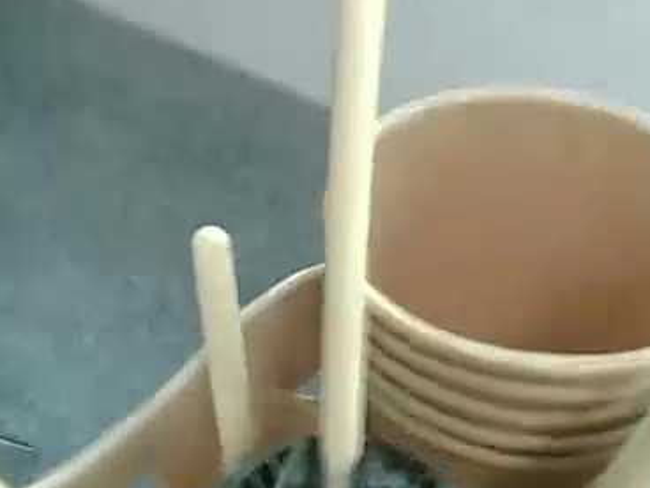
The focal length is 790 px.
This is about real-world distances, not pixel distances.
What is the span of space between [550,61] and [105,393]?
29.3 cm

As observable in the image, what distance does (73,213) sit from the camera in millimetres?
408

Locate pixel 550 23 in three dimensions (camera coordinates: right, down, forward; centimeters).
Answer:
(12.2, -11.9, 43.4)

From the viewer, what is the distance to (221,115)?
49.5cm

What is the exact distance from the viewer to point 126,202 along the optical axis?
0.418 metres

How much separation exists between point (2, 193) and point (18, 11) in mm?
214

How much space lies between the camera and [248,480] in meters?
0.114

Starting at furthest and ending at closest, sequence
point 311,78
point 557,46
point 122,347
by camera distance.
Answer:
point 311,78, point 557,46, point 122,347

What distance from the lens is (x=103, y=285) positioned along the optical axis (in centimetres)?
36.9

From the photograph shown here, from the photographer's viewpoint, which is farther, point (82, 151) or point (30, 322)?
point (82, 151)

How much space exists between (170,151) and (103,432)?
0.650 feet

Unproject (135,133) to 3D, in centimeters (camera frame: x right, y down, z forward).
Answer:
(-10.6, -6.2, 47.1)

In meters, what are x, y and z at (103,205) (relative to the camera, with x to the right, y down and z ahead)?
(-0.110, -0.018, 0.415)

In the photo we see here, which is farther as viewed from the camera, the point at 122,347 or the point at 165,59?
the point at 165,59

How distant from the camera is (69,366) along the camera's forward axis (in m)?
0.329

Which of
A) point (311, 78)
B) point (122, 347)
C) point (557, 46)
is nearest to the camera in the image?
point (122, 347)

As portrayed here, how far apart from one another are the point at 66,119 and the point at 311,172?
5.63 inches

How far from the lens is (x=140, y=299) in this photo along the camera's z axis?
14.28 inches

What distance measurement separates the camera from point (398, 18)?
19.45 inches

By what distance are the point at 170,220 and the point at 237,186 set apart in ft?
0.148

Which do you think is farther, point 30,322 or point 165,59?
point 165,59

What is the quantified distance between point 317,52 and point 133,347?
276 millimetres

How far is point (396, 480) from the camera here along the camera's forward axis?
4.43 inches
